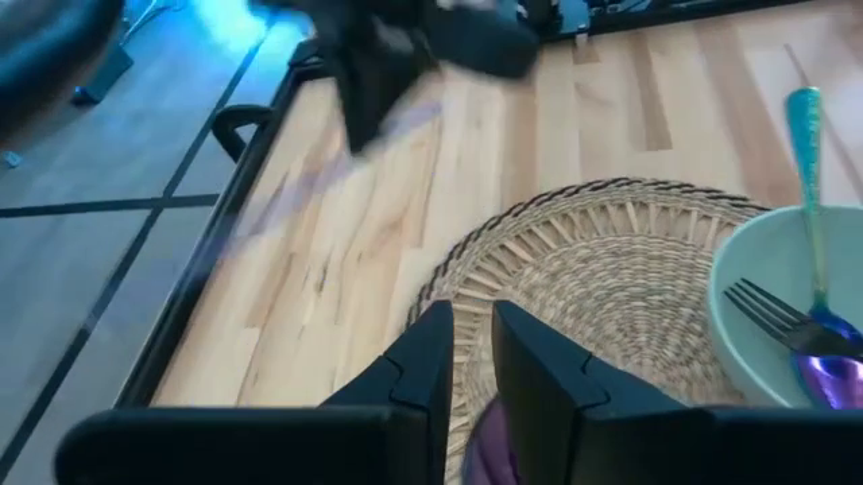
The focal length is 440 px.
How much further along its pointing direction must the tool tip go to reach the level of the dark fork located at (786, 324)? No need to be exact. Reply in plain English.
Along where the gripper points, the separation between its tips and the dark fork located at (786, 324) is 6 inches.
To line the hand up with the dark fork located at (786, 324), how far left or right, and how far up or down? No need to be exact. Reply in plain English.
To face the dark fork located at (786, 324) head-on, the hand should translate 9 inches to the right and 3 inches down.
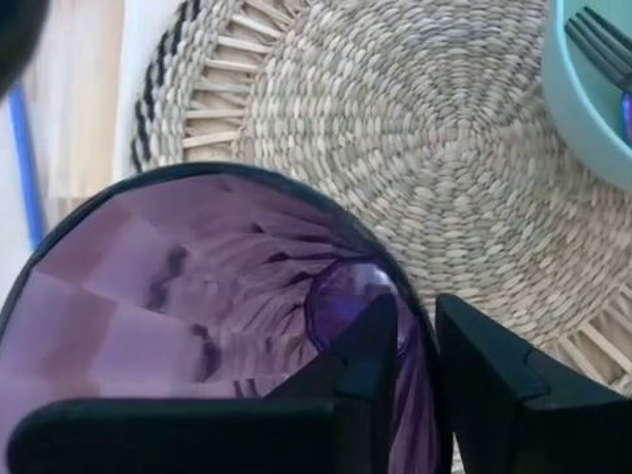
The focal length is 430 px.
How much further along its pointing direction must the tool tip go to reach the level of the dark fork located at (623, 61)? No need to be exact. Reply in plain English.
Along where the gripper points, the separation between its tips and the dark fork located at (623, 61) is 6 inches.
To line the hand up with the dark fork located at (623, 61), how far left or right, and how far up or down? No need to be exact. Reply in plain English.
To face the dark fork located at (623, 61) head-on, the hand should translate 5 inches to the right and 3 inches up.
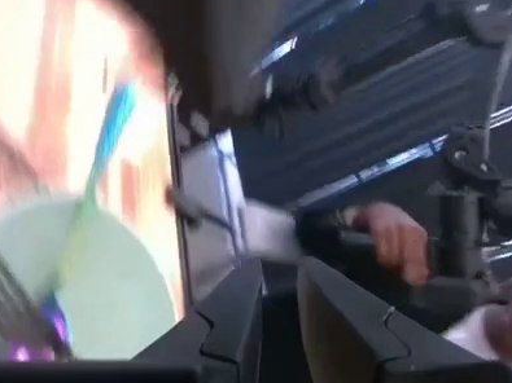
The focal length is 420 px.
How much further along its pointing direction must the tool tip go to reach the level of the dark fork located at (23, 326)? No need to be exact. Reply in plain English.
Along where the gripper points, the separation between its tips and the dark fork located at (23, 326) is 4 inches.
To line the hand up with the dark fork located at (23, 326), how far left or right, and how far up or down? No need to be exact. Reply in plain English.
To face the dark fork located at (23, 326) head-on, the hand should translate 5 inches to the left and 4 inches down.
